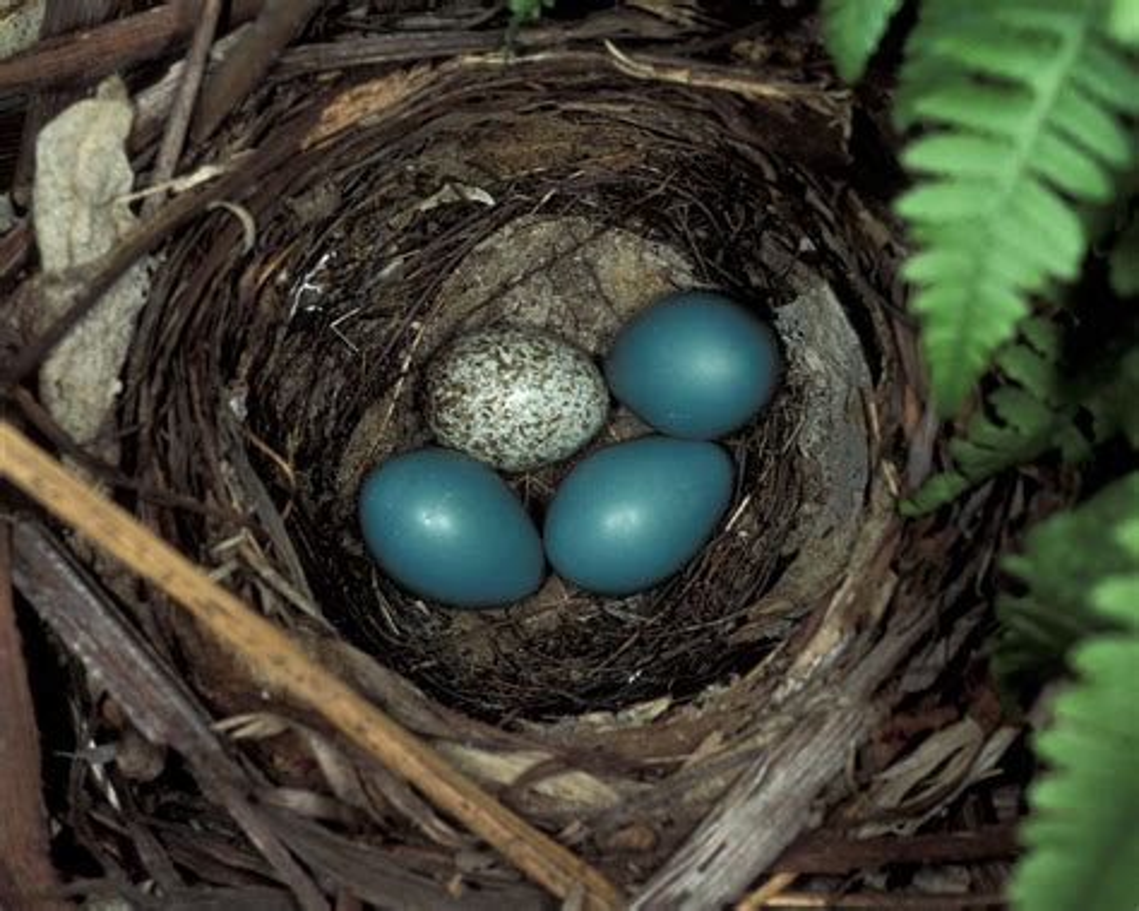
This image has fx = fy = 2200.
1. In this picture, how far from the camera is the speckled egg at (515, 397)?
Looking through the camera, the speckled egg at (515, 397) is about 0.261 metres away.
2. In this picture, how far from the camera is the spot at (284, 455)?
Looking through the camera, the spot at (284, 455) is about 0.254 metres away.
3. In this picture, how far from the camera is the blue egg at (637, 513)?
Looking through the camera, the blue egg at (637, 513) is about 0.256 metres away.
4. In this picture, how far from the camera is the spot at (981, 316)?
Looking through the camera, the spot at (981, 316) is about 0.172 metres away.
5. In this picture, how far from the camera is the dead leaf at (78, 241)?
Looking through the camera, the dead leaf at (78, 241) is about 0.220 metres away.
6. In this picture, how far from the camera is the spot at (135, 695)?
Looking through the camera, the spot at (135, 695) is about 0.214 metres away.
